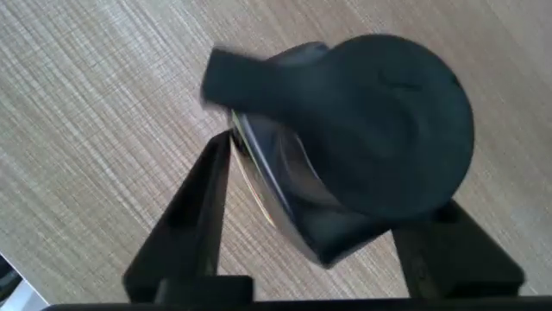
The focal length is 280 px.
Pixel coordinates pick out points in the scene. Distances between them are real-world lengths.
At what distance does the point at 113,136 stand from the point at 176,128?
33mm

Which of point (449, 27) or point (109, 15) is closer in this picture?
point (109, 15)

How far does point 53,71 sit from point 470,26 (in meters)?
0.28

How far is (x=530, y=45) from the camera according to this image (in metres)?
0.22

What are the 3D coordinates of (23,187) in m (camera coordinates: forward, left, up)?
(0.144, 0.128, -0.018)

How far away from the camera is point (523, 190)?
8.07 inches

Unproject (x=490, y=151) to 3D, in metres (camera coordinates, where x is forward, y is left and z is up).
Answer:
(0.203, -0.158, 0.001)

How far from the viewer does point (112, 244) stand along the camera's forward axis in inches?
5.86

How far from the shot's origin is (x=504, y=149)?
20.6 centimetres

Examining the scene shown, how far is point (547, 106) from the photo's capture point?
21.8 cm

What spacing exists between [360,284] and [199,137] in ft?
0.44

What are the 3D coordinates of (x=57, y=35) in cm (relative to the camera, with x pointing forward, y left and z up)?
(15.4, 11.9, 6.4)

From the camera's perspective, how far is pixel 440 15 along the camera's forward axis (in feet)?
0.68

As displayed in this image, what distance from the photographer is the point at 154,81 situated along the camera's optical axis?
0.534 feet

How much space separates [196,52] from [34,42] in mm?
84

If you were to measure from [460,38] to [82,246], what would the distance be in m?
0.28

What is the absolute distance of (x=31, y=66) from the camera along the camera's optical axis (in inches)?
5.91

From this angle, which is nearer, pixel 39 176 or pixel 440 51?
pixel 39 176

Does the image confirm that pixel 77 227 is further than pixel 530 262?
No

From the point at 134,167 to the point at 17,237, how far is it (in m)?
0.06

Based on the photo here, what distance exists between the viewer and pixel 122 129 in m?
0.16
